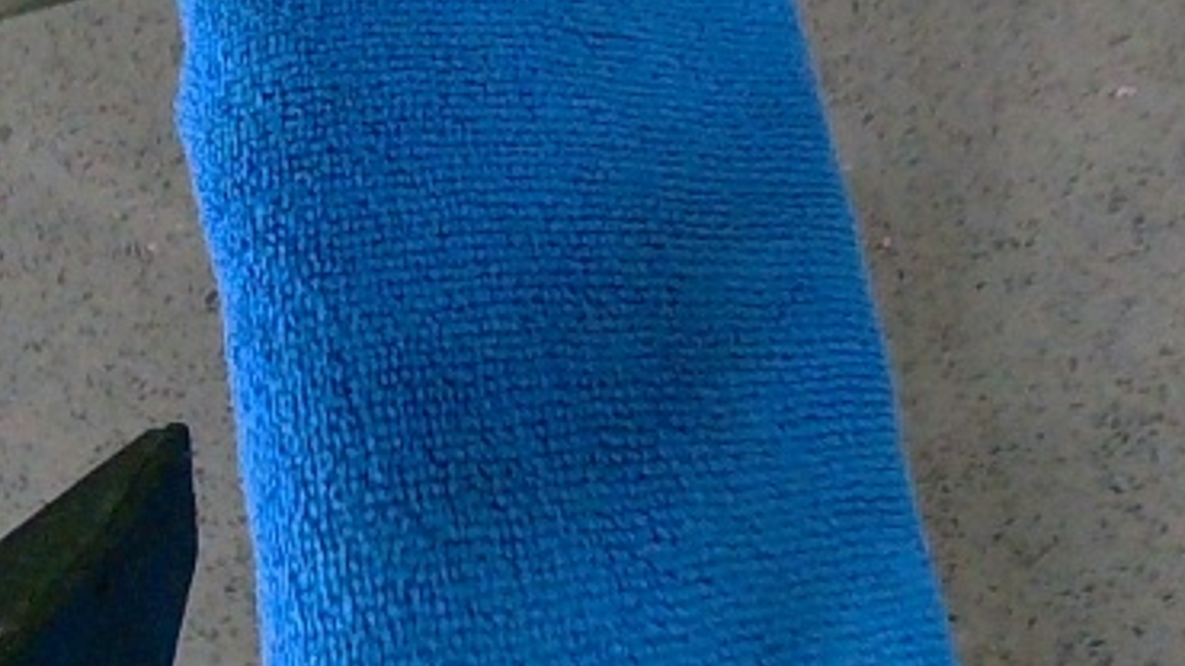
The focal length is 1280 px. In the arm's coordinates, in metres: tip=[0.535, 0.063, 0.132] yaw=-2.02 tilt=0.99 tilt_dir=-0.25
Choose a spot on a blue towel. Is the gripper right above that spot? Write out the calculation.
Blue towel: at (606, 657)
Spot straight below the gripper: (806, 624)
Offset right in the picture ≈ -0.024 m
Offset up in the picture ≈ -0.006 m
Picture right, in the arm's axes = (cos(yaw), sin(yaw)) = (cos(-2.02), sin(-2.02)) = (-0.434, -0.901)
Picture up, in the arm's axes = (-sin(yaw), cos(yaw)) = (0.901, -0.434)
Move = offset right · picture right + offset up · picture up = -0.024 · (-0.434, -0.901) + (-0.006) · (0.901, -0.434) = (0.005, 0.024) m
New position = tip + move = (0.535, 0.063) + (0.005, 0.024) = (0.540, 0.087) m
Length of the move = √(0.005² + 0.024²) = 0.025 m
Lined up (within 0.02 m)? 0.025 ≥ 0.02, so no
